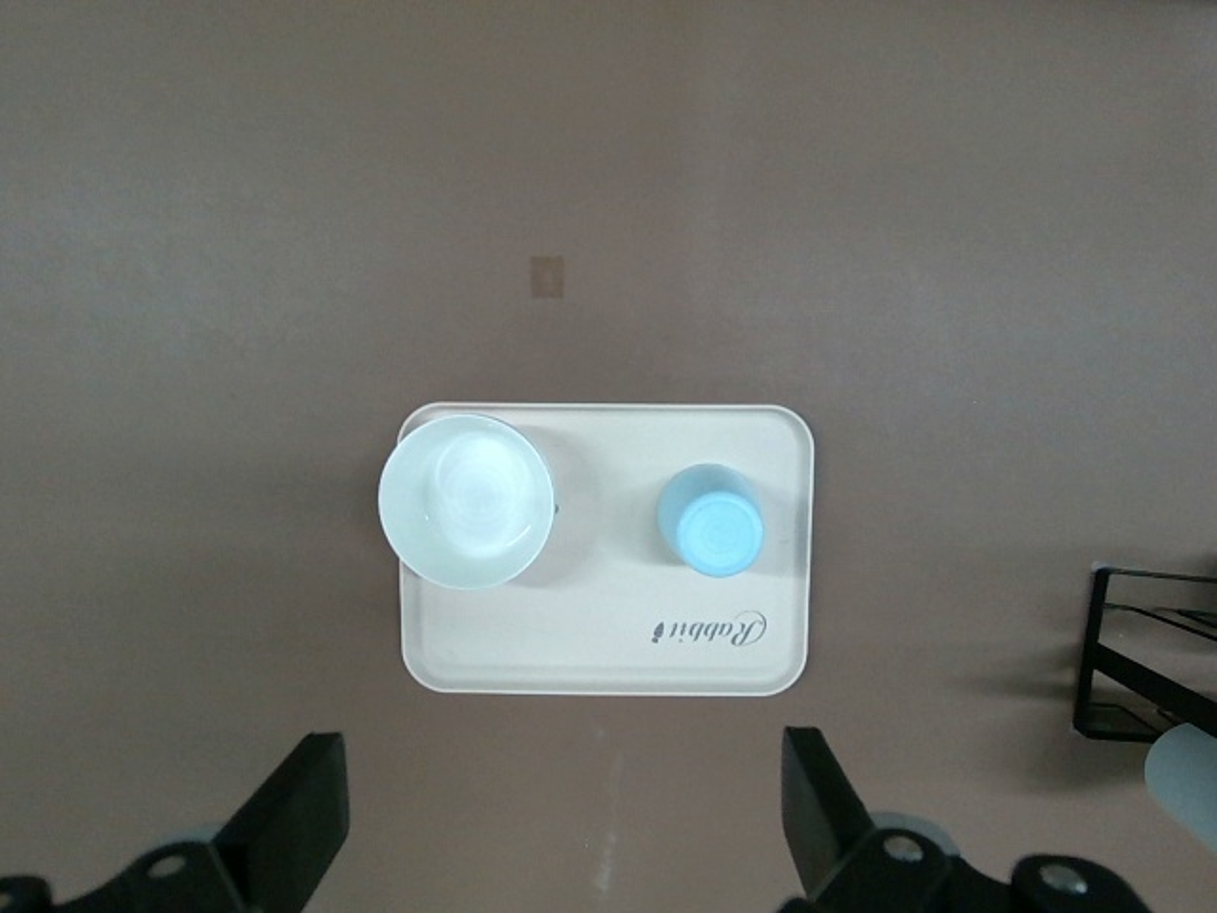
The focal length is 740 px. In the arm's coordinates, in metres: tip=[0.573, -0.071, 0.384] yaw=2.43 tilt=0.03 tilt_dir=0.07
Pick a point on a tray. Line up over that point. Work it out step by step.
Tray: at (565, 647)
Going straight down, the gripper lands at: (614, 489)
Gap right in the picture ≈ -0.040 m
Gap up in the picture ≈ -0.122 m
Picture right, in the arm's axes = (cos(yaw), sin(yaw)) = (cos(2.43), sin(2.43)) = (-0.757, 0.653)
Picture up, in the arm's axes = (-sin(yaw), cos(yaw)) = (-0.653, -0.757)
Move = gap right × picture right + gap up × picture up = -0.040 × (-0.757, 0.653) + (-0.122) × (-0.653, -0.757) = (0.110, 0.066) m
New position = tip + move = (0.573, -0.071) + (0.110, 0.066) = (0.683, -0.005) m
Length of the move = √(0.110² + 0.066²) = 0.128 m
Lined up before the move (within 0.02 m)? 0.128 ≥ 0.02, so no
